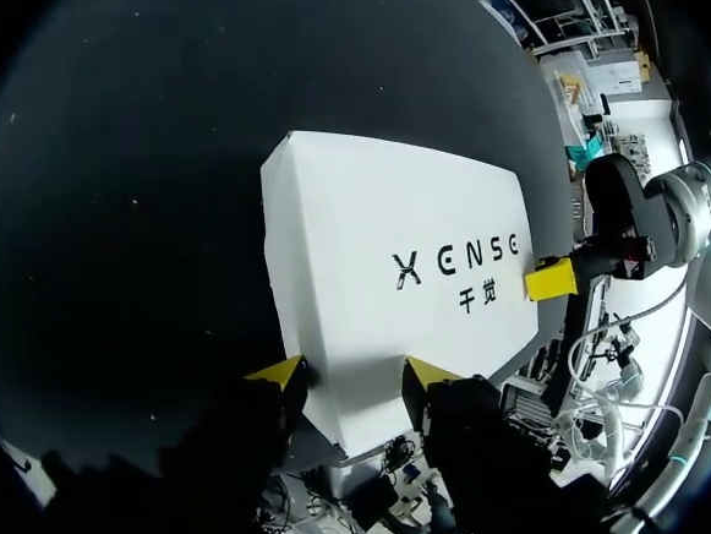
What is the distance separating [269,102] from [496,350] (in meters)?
0.21

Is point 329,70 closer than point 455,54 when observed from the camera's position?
Yes

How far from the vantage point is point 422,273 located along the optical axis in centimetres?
11.9

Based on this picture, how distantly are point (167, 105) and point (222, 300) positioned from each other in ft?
0.36

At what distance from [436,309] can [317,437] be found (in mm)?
119

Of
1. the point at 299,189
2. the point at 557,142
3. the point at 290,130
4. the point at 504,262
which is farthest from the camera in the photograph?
the point at 557,142

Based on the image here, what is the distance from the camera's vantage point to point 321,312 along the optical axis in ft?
0.31

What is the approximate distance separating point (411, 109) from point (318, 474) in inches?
44.97

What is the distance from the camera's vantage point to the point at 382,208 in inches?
4.34

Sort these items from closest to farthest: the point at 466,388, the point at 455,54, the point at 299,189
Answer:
1. the point at 466,388
2. the point at 299,189
3. the point at 455,54

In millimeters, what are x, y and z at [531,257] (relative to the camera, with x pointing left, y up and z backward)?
(-153, 8, -187)

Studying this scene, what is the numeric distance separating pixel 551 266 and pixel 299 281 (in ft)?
0.56

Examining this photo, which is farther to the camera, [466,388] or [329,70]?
[329,70]

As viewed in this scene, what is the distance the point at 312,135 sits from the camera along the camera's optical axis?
98mm

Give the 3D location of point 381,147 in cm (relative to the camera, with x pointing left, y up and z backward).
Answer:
(-1.2, 5.6, -11.3)

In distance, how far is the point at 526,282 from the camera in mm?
165

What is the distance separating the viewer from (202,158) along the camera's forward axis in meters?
0.10

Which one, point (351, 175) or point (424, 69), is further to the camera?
point (424, 69)

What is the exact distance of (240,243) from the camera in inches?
4.64

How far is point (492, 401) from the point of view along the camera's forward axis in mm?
65

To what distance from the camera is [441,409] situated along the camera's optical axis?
0.219 ft

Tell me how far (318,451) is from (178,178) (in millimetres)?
191

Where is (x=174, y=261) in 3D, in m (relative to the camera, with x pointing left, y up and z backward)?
(0.086, 0.003, -0.101)
